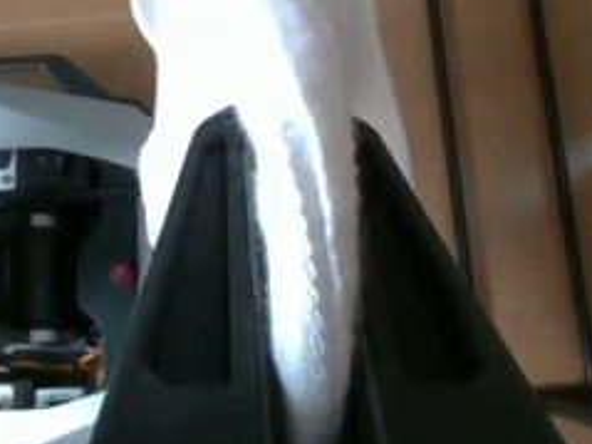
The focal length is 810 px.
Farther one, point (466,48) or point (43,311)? point (466,48)
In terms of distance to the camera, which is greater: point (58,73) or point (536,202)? point (536,202)
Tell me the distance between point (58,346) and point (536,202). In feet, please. ~2 ft
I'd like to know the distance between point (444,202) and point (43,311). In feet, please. ~2 ft
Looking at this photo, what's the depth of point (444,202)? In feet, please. ~4 ft
